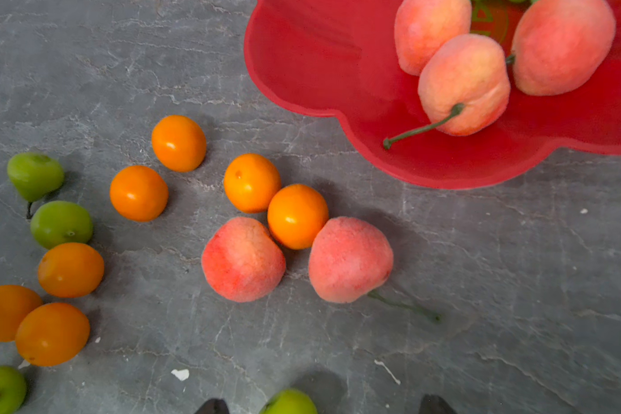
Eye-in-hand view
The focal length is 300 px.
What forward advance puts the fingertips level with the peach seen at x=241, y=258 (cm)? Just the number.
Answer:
6.2
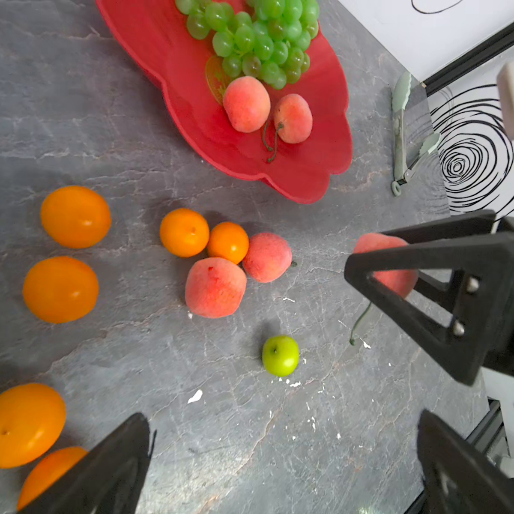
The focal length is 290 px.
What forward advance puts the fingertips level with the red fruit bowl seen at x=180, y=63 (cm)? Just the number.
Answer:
22.9
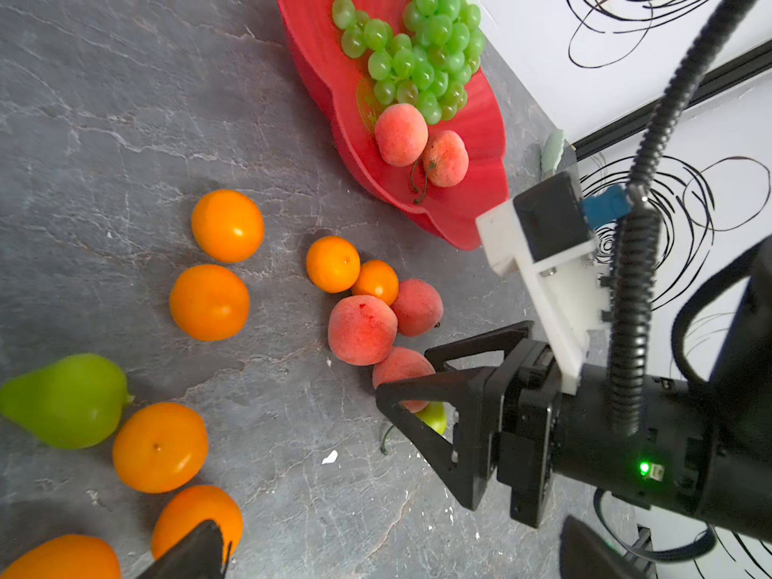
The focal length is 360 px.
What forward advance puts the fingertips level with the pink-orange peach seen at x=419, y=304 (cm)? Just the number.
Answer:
16.9
